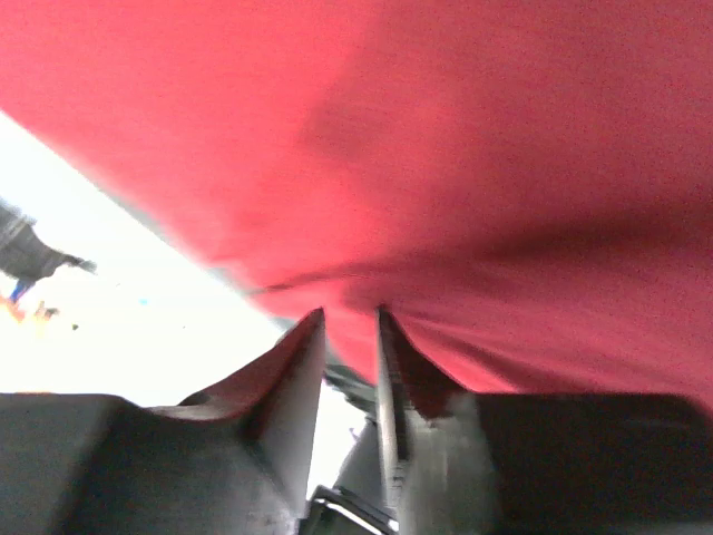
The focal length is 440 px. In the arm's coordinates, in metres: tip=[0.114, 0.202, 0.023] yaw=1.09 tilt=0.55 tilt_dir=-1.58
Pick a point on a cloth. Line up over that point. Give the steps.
Cloth: pixel (468, 135)
Going straight down, the gripper lands at: (370, 285)
Gap right in the image ≈ 0.020 m
Gap up in the image ≈ 0.086 m
Image right, in the arm's axes = (cos(yaw), sin(yaw)) = (cos(1.09), sin(1.09)) = (0.462, 0.887)
Image up, in the arm's axes = (-sin(yaw), cos(yaw)) = (-0.887, 0.462)
Move = gap right × image right + gap up × image up = 0.020 × (0.462, 0.887) + 0.086 × (-0.887, 0.462) = (-0.067, 0.057) m
Goal = tip + move = (0.114, 0.202) + (-0.067, 0.057) = (0.047, 0.259) m
Distance to move = √((-0.067)² + 0.057²) = 0.088 m
Lined up already (within 0.02 m)? 0.088 ≥ 0.02, so no
